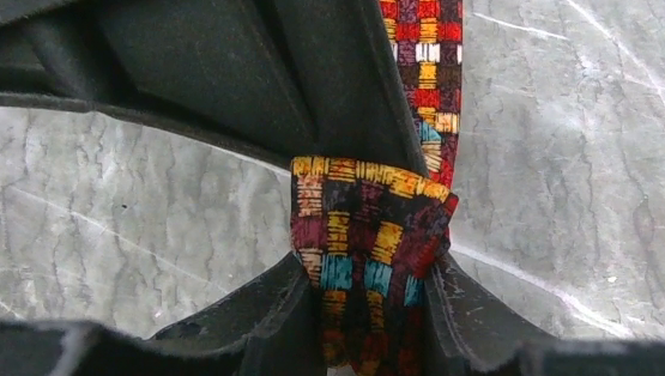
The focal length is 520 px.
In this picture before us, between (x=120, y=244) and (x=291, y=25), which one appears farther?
(x=120, y=244)

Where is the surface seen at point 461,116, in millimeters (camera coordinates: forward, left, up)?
(161, -41, 23)

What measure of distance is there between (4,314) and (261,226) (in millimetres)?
85

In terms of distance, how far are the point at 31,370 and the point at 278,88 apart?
0.283 feet

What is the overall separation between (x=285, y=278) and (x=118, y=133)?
0.106 m

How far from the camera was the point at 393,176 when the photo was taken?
12.1cm

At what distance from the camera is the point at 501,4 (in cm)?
16.7

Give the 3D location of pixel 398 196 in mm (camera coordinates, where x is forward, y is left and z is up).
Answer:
(121, -16, -2)

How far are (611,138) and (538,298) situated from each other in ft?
0.180

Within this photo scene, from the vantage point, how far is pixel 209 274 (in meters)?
0.165

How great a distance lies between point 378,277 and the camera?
0.392 feet

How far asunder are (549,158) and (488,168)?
0.019 m

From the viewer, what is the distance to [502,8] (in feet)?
0.548

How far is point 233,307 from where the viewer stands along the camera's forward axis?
0.090 m

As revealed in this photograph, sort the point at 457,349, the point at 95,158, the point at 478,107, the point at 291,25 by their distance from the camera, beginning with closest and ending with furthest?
the point at 457,349, the point at 291,25, the point at 478,107, the point at 95,158

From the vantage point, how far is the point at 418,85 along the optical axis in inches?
6.10

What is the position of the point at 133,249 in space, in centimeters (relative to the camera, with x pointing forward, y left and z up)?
(17.2, 6.2, -1.9)

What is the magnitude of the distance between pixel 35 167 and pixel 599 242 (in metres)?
0.183

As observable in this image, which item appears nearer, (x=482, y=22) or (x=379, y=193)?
(x=379, y=193)

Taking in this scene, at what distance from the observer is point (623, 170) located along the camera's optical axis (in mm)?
147

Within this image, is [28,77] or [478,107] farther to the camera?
[478,107]

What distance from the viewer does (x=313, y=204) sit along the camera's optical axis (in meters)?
0.121

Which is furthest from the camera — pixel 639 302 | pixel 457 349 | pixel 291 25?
pixel 639 302
